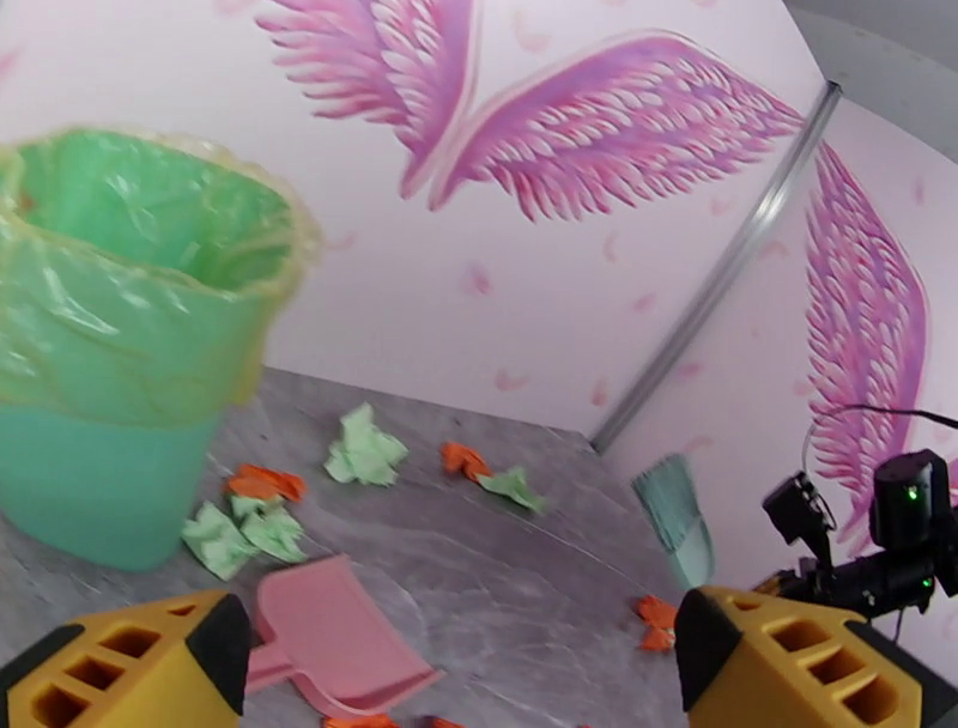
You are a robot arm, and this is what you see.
Which of the image's two halves, right or left, should you print if you want the pink dustpan located at (331, 643) in the print?
[1] right [2] left
2
Were the pink dustpan located at (331, 643) moved across to the gripper's other side, would it appear left of the gripper in the image?
[1] yes [2] no
2
Where would you grab the green bin located at (141, 238), its right or left side, to pull it in toward the middle of the image?
[1] right [2] left
1
